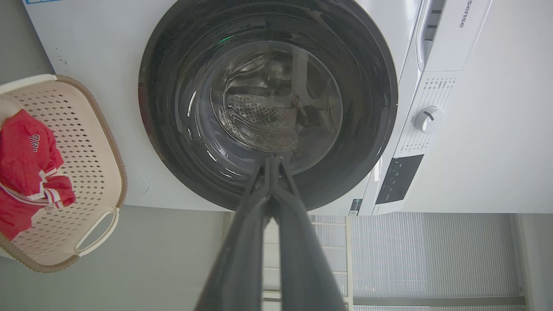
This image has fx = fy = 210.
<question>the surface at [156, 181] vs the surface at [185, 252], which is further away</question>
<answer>surface at [185, 252]</answer>
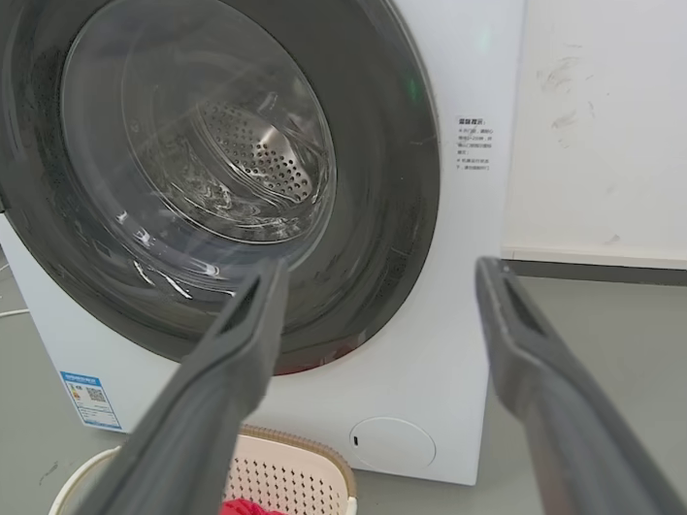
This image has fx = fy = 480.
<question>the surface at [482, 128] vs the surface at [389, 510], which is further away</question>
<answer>surface at [389, 510]</answer>
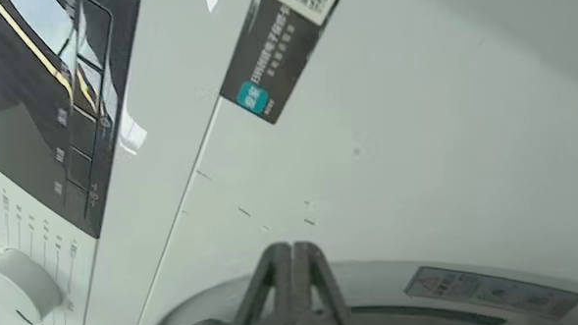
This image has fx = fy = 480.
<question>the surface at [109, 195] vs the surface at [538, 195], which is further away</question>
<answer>surface at [109, 195]</answer>
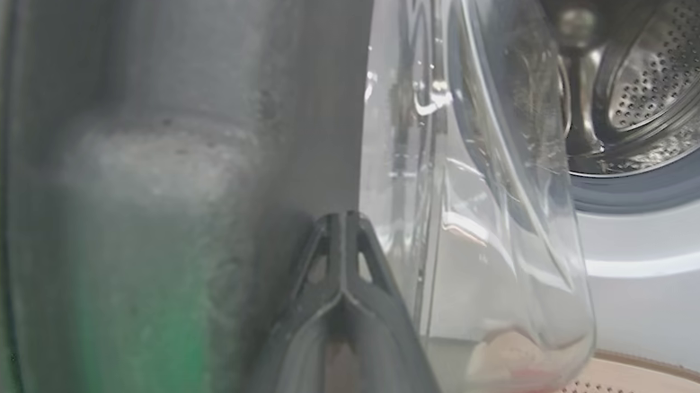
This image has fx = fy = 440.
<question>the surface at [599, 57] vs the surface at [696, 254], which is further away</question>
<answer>surface at [599, 57]</answer>
